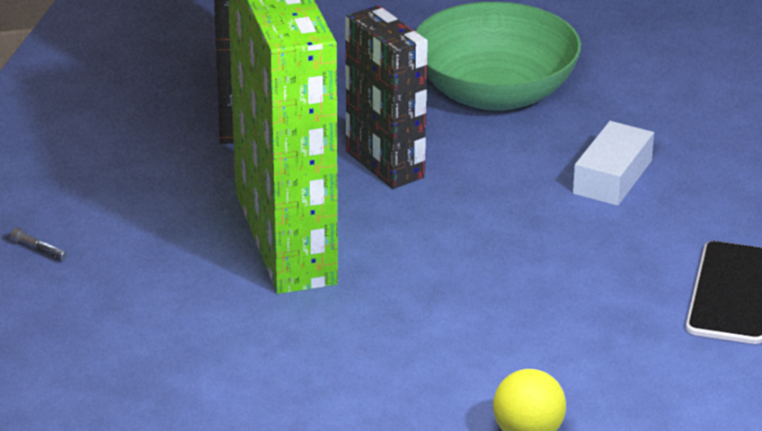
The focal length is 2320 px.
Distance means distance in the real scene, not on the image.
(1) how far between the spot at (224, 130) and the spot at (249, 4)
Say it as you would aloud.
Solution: Thirty-three centimetres.
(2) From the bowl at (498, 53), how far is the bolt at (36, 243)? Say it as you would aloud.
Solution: Sixty-two centimetres.
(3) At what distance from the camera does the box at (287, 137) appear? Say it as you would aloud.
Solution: Two hundred twenty-two centimetres.
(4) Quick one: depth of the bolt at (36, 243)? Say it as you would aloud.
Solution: Two hundred thirty-seven centimetres.
